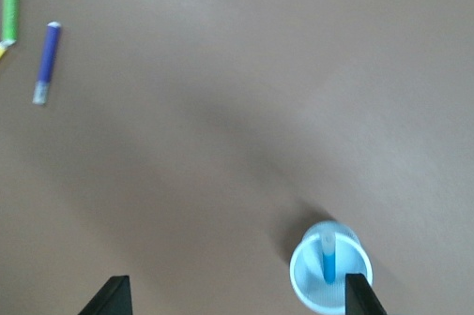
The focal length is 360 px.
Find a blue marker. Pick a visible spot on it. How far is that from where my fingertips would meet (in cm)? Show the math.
Where the fingertips would meet: pixel (238, 279), depth ~ 16.4 cm
Blue marker: pixel (52, 36), depth ~ 57.7 cm
Forward = object depth - fingertip depth = 57.7 - 16.4 = 41.3 cm
Right of the fingertips ~ -32.6 cm
Down from the fingertips ~ -23.9 cm
Total distance = sqrt(forward**2 + right**2 + down**2) = sqrt(41.3**2 + (-32.6)**2 + (-23.9)**2) = 57.8 cm
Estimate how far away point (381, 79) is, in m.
0.480
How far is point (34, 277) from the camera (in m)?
0.587
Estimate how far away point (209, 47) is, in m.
0.531
